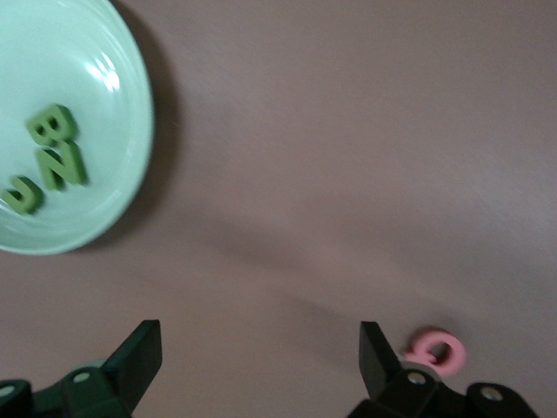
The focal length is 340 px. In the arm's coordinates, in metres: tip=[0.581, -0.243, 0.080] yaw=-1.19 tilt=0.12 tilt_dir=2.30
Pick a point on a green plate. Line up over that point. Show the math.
Green plate: at (70, 54)
Where the gripper would land: (281, 281)
Gap right in the image: about -0.146 m
Gap up in the image: about 0.166 m
Image right, in the arm's axes = (cos(yaw), sin(yaw)) = (cos(-1.19), sin(-1.19)) = (0.372, -0.928)
Image up, in the arm's axes = (-sin(yaw), cos(yaw)) = (0.928, 0.372)
Move = gap right * image right + gap up * image up = -0.146 * (0.372, -0.928) + 0.166 * (0.928, 0.372) = (0.100, 0.197) m
Target = tip + move = (0.581, -0.243) + (0.100, 0.197) = (0.681, -0.046) m
Length of the move = sqrt(0.100^2 + 0.197^2) = 0.221 m
Lined up already (within 0.02 m)? 0.221 >= 0.02, so no
